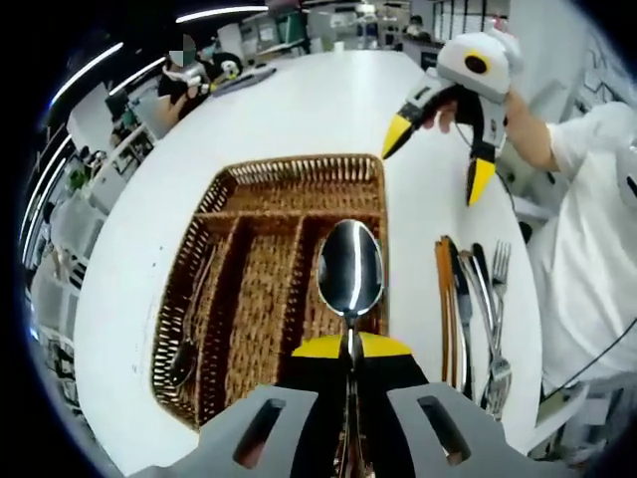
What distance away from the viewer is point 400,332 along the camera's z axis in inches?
7.46

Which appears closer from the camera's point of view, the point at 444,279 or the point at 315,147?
the point at 444,279

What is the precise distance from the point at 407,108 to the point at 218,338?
0.996 ft

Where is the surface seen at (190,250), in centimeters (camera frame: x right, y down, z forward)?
(-19.8, 0.6, 22.5)

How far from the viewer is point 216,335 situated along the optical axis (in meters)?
0.175

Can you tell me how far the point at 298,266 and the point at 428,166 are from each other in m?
0.252

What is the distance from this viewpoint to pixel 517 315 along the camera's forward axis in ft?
0.575

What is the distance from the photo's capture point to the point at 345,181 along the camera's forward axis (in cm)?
28.5

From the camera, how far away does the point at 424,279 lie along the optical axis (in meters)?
0.214

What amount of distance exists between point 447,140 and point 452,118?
0.146 meters

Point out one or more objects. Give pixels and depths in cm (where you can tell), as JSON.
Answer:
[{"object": "steel spoon", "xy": [349, 269], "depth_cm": 13.7}, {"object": "white round table", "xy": [148, 200]}, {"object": "brown wicker tray", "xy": [371, 171]}]

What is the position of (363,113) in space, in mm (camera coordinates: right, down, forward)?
(49, -297, 404)

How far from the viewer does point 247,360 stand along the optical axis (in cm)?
17.7

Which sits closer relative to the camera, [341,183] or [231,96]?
[341,183]

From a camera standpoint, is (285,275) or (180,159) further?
(180,159)

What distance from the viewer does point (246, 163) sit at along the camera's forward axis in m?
0.272

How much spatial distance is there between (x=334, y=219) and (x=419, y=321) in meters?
0.135

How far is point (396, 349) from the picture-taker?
84 millimetres
